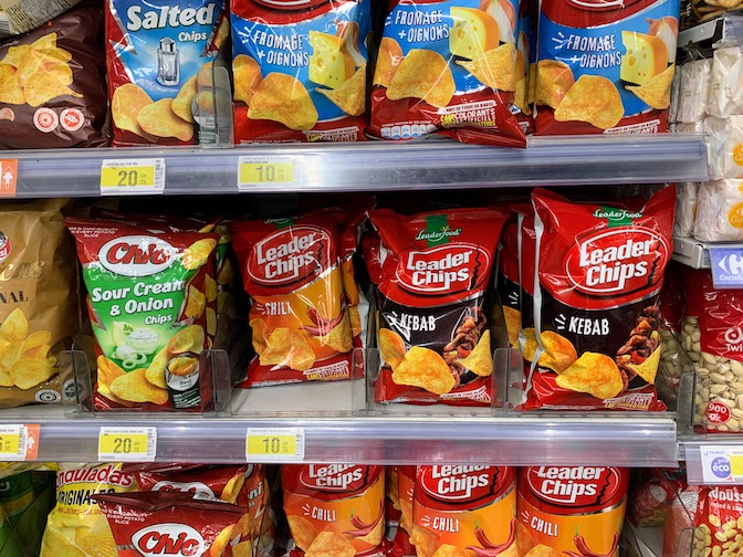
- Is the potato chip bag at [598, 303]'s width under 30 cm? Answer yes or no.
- Yes
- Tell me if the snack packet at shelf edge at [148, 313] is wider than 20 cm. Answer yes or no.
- No
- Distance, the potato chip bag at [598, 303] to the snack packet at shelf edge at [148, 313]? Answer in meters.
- 0.520 m
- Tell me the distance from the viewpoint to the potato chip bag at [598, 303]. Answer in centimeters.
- 97.7 cm
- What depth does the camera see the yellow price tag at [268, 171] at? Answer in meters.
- 0.914 m
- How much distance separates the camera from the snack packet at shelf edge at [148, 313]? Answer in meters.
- 1.009 m
